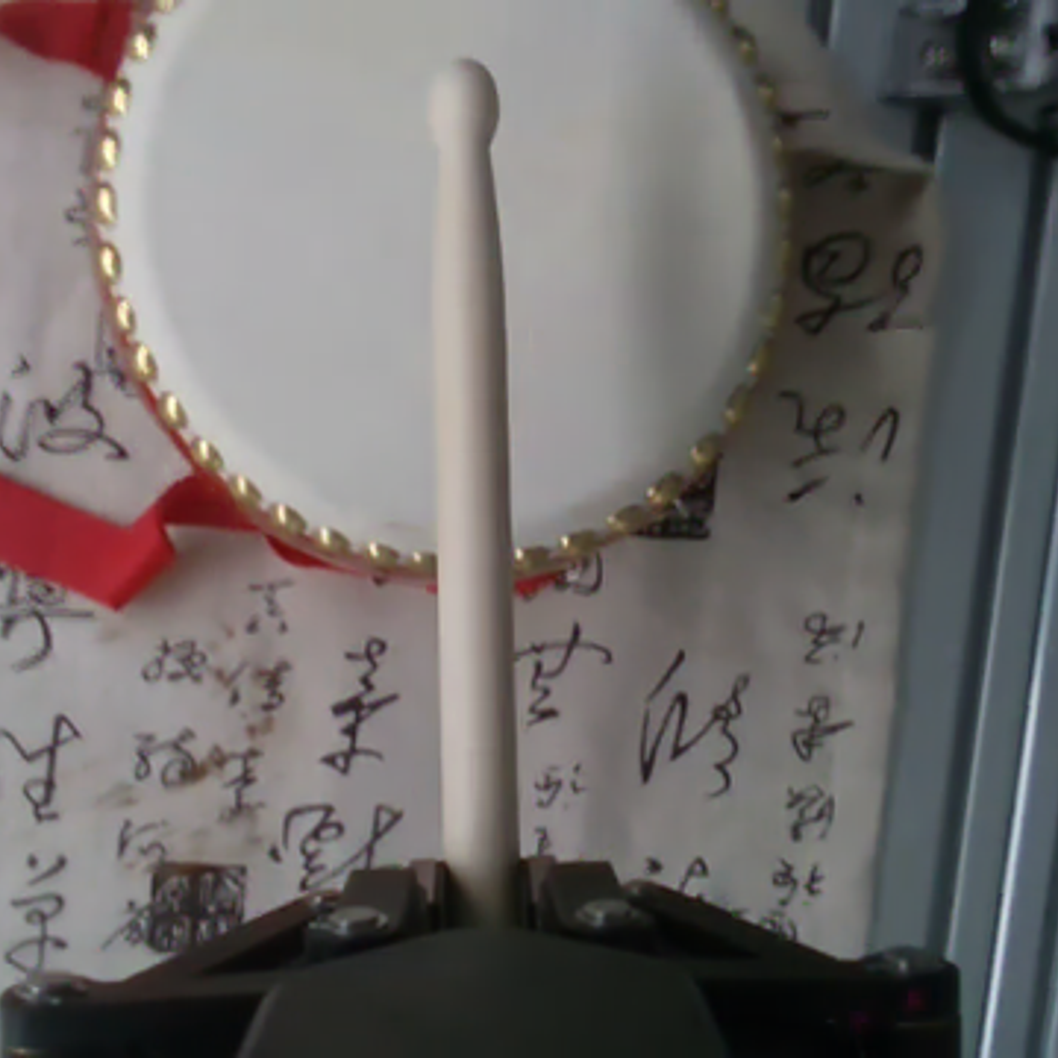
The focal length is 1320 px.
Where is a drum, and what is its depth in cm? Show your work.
Pixel: (265, 192)
Endpoints: (107, 290), (780, 290)
Size in pixels = 780 - 107 = 673 px
Real size ≈ 15.8 cm
Distance = focal length × real size / size in pixels = 1320 × 15.8 / 673 = 31.0 cm
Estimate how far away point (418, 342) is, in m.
0.307
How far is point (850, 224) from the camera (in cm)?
42.4
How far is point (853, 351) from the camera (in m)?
0.431
